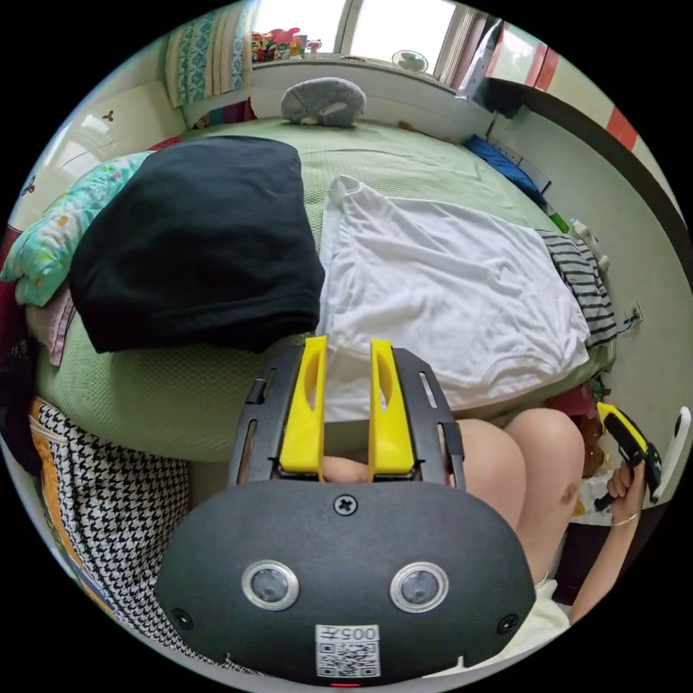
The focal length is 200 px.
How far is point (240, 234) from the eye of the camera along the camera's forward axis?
0.483 feet

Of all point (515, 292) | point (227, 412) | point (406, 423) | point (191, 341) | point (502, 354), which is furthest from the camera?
point (515, 292)

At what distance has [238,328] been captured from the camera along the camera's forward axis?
144mm

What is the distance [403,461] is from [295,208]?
0.255 meters

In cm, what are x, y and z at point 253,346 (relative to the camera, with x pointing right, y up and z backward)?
(-7.9, 0.5, -15.6)

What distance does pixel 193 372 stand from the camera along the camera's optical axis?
18.3 cm

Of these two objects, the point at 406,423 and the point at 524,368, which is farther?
the point at 524,368

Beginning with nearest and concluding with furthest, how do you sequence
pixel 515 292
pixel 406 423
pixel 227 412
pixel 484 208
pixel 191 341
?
1. pixel 406 423
2. pixel 191 341
3. pixel 227 412
4. pixel 515 292
5. pixel 484 208

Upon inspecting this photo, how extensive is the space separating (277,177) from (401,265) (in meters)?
0.210

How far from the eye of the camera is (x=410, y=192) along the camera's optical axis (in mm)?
347

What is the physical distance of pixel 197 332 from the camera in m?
0.136

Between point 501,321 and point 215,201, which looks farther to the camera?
point 501,321

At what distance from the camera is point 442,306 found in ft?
0.764

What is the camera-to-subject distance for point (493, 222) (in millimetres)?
332

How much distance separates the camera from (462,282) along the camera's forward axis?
0.837ft

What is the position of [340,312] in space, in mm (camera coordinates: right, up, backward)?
(-9, 41, -205)

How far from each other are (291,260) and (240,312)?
0.206ft

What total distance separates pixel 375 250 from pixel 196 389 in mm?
268

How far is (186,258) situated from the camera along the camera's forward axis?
0.424 feet

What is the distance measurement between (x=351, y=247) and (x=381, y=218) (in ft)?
0.304

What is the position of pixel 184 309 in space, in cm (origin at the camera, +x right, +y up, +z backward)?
(-13.8, 3.6, -13.3)

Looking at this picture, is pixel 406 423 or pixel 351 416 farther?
pixel 351 416

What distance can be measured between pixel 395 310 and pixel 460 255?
0.182 meters
